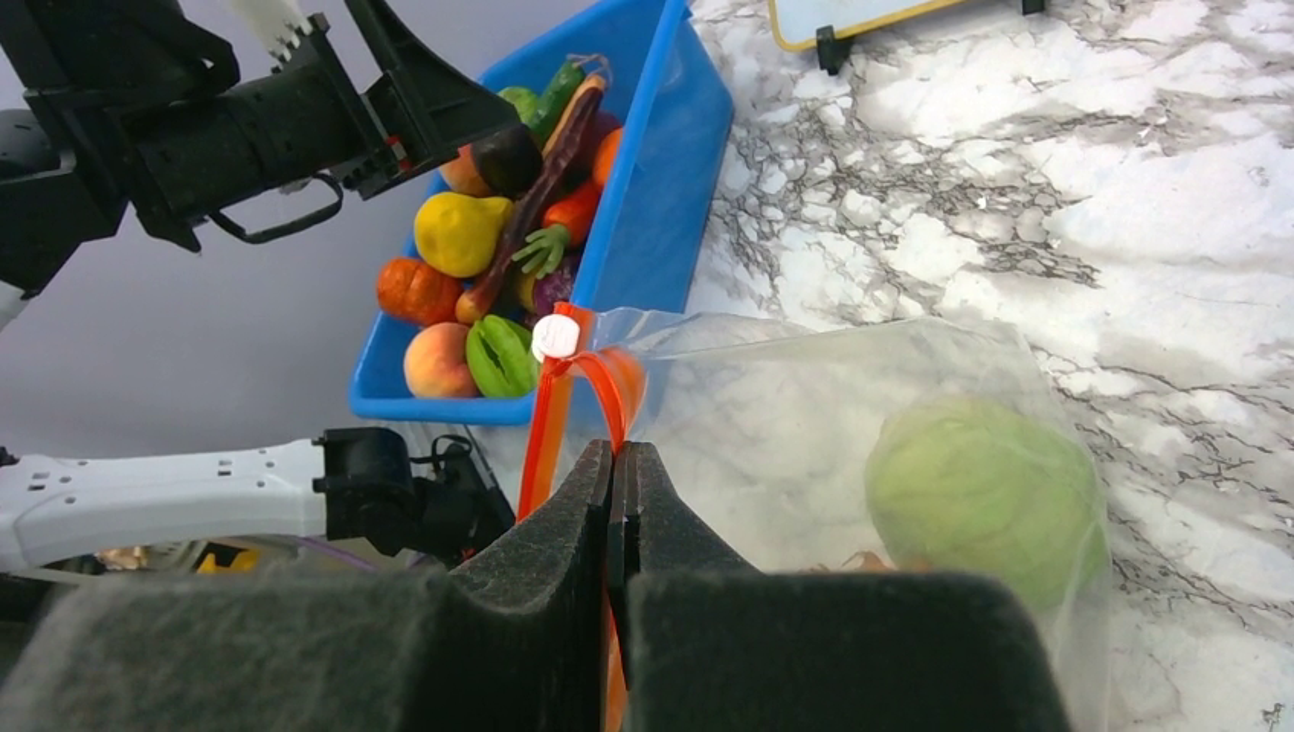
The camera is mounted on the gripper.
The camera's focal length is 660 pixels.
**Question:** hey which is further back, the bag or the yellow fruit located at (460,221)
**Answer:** yellow fruit

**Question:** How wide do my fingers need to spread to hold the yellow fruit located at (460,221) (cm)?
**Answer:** 7.2

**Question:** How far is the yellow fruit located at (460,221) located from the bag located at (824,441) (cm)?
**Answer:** 34.4

